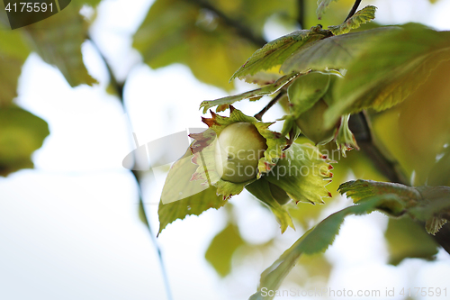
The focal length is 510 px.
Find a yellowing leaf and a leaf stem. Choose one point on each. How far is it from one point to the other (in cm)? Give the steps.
Yellowing leaf: at (248, 94), depth: about 14.4 cm
Leaf stem: at (268, 105), depth: about 15.8 cm
Offset across the image: about 0.7 cm
Depth offset = 15.8 - 14.4 = 1.4 cm
Straight-line distance = sqrt(offset across the image^2 + depth offset^2) = sqrt(0.7^2 + 1.4^2) = 1.6 cm
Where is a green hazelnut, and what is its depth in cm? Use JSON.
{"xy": [238, 152], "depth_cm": 15.1}
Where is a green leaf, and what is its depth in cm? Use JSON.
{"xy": [333, 51], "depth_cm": 13.2}
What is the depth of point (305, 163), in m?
0.168
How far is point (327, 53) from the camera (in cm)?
13.2
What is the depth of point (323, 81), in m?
0.141
